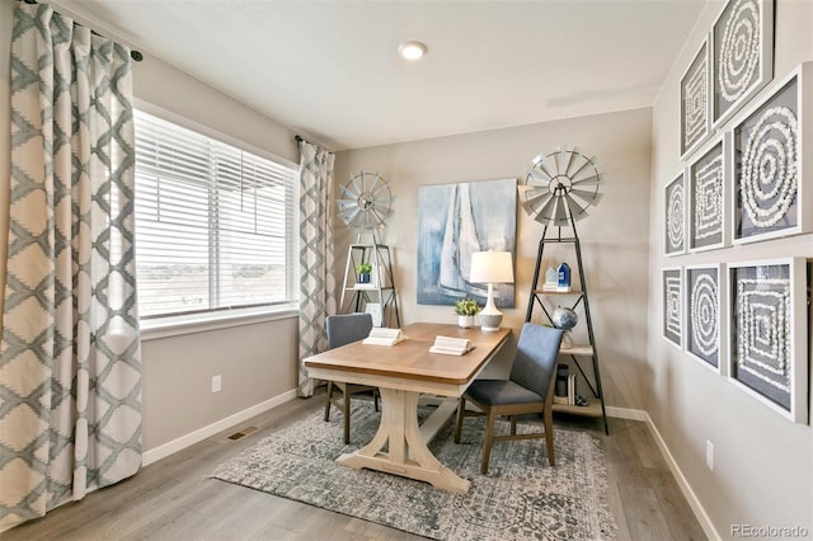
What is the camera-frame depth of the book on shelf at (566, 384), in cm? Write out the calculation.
Edges: (566, 364), (565, 403)
Real size parallel to the image plane ≈ 32.5 cm
Size in pixels = √((566 − 565)² + (403 − 364)²) = 39 px
Focal length ≈ 370 px
Distance = focal length × real size / size in pixels = 370 × 32.5 / 39 = 308.3 cm
